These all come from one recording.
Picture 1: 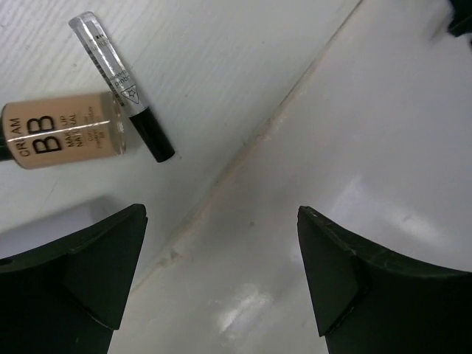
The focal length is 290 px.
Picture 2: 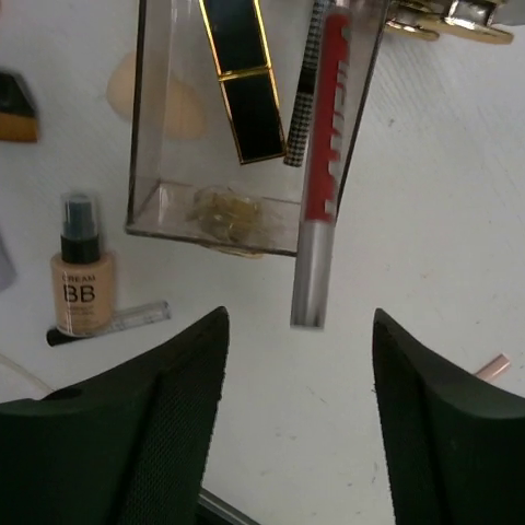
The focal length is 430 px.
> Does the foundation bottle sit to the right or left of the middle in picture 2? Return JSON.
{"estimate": "left"}
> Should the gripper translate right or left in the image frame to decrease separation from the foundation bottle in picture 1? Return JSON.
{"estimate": "left"}
